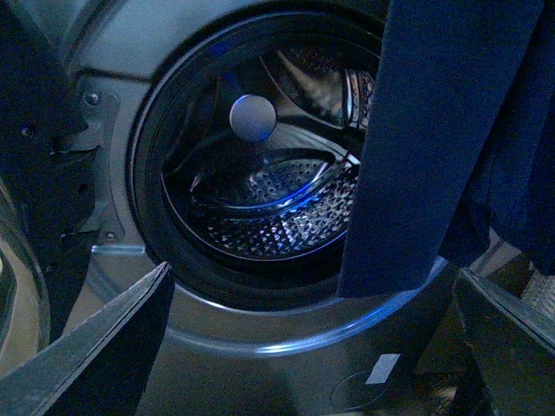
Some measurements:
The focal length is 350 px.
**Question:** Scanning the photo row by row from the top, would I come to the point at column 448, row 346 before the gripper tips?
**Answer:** no

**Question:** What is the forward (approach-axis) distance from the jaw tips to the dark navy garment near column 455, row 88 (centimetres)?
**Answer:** 15.8

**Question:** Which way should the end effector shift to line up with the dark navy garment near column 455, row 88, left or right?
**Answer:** right

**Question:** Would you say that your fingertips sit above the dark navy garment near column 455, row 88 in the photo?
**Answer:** no

